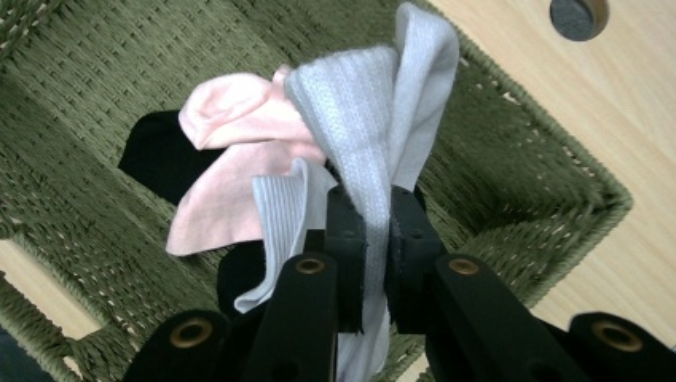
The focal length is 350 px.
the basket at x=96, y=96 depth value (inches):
11.2
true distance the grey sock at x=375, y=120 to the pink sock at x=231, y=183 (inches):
6.9
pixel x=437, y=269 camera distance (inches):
2.8
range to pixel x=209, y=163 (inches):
10.5
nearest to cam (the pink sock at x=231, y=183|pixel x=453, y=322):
pixel x=453, y=322
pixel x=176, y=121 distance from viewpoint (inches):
10.6
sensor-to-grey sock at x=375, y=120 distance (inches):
3.8
